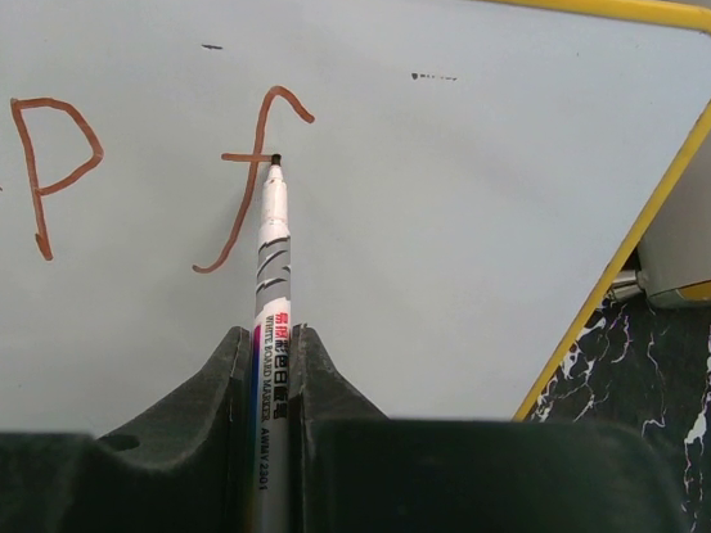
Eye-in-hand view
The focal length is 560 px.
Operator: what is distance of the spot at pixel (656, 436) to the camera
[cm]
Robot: ~43.8 cm
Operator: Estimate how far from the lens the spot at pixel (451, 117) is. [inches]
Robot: ~7.5 in
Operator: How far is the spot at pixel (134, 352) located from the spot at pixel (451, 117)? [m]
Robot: ~0.164 m
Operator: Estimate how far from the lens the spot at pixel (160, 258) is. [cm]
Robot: ~21.0 cm
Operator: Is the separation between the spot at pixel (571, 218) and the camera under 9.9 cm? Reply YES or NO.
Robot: NO
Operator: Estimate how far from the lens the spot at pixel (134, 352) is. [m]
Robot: ~0.239 m
